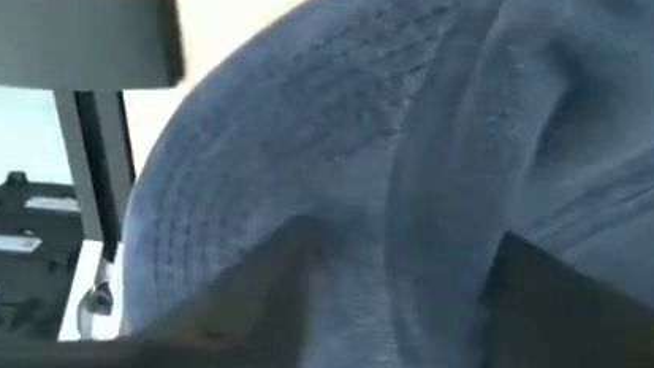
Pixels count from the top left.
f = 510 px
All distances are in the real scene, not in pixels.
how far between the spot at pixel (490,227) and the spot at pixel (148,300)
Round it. 0.07 meters
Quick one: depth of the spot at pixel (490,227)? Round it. 0.09 meters
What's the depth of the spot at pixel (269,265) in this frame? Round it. 0.08 meters
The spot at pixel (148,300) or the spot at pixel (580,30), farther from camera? the spot at pixel (148,300)
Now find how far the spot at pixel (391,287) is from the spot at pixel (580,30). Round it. 0.06 meters
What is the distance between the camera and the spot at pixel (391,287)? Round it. 0.10 meters
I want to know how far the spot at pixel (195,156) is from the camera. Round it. 0.10 meters
